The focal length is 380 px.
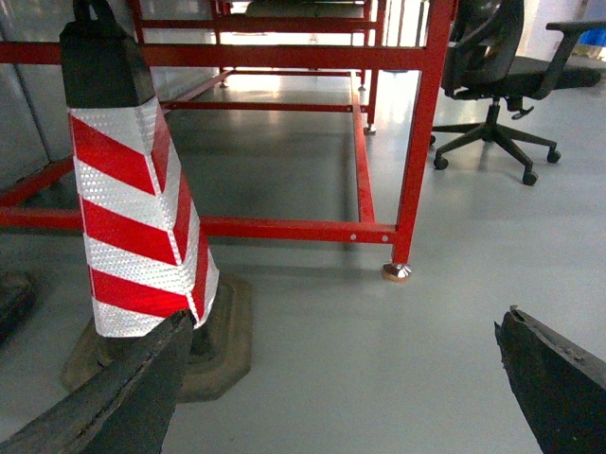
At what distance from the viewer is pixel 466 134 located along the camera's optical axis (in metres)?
1.798

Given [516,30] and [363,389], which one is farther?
[516,30]

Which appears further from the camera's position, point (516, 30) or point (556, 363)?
point (516, 30)

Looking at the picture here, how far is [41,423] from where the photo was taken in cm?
6.5

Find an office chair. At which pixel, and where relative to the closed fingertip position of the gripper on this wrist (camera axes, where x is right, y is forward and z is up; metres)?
[497,75], offset (0.744, 1.411, 0.668)

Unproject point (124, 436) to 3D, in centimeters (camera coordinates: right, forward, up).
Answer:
(-3.6, 7.3, -3.9)

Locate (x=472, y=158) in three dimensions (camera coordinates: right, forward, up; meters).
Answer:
(0.820, 1.901, 0.387)

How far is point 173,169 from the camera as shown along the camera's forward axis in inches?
27.43

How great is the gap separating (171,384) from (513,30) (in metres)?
1.755

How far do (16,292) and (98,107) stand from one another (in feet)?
1.999

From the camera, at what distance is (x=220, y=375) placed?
0.743m

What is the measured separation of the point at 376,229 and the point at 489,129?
115.2cm

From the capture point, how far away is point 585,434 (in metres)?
0.071

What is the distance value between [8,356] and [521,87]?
1.883 meters

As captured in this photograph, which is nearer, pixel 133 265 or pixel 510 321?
pixel 510 321

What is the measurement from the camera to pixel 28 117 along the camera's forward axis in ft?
4.635

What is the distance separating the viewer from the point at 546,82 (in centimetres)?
147.6

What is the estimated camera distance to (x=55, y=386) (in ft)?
2.467
